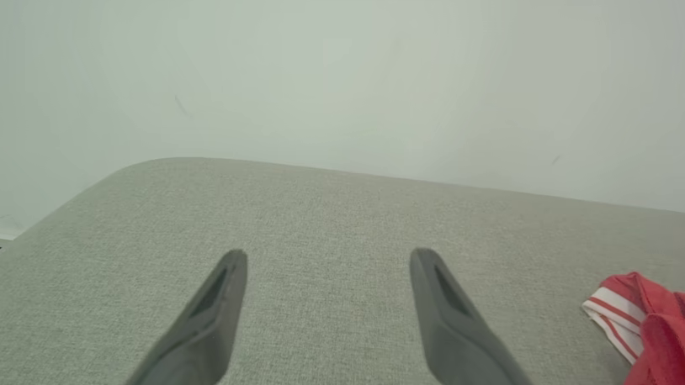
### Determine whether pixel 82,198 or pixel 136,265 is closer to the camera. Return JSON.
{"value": "pixel 136,265"}

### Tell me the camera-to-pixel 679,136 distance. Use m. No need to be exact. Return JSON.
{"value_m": 0.62}

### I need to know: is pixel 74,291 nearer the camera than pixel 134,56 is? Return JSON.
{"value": true}

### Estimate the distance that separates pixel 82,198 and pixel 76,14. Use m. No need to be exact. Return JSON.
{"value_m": 0.35}

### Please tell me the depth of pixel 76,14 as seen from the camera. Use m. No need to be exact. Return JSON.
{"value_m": 0.61}

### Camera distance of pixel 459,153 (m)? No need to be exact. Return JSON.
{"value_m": 0.65}

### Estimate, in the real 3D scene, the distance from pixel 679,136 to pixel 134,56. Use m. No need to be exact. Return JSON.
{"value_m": 0.81}

